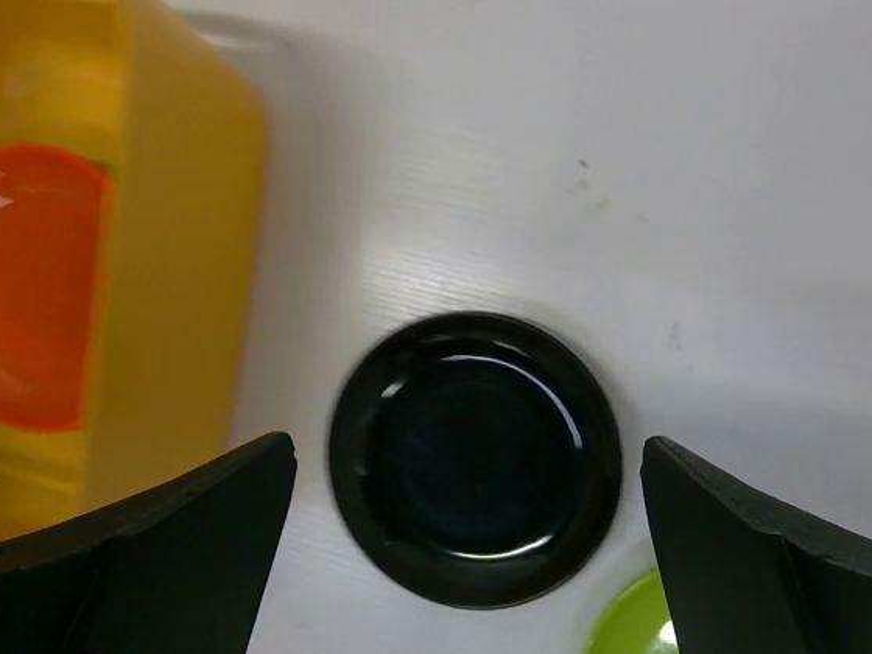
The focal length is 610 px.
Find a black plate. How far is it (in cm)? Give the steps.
Position in the image: (477, 443)
Edges: (474, 313), (474, 608)
Size in the image = 608 - 313 = 295 px
Real size ≈ 14.8 cm
Distance from the camera = focal length * real size / size in the image = 610 * 14.8 / 295 = 30.6 cm
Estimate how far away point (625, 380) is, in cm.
30.0
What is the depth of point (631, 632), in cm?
30.0
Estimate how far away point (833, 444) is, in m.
0.285
